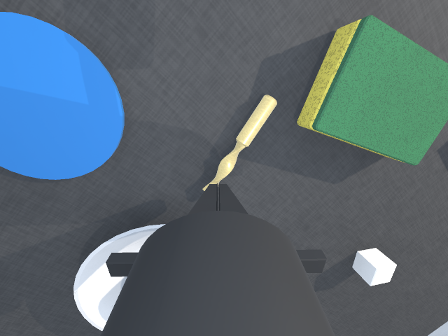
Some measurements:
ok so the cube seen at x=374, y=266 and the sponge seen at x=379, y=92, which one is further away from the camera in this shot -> cube
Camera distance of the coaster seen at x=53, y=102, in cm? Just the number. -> 12
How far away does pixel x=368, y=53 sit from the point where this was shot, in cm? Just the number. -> 12
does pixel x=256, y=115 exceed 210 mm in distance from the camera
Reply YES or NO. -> NO
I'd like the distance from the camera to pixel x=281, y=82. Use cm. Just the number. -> 15
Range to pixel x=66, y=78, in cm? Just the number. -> 12
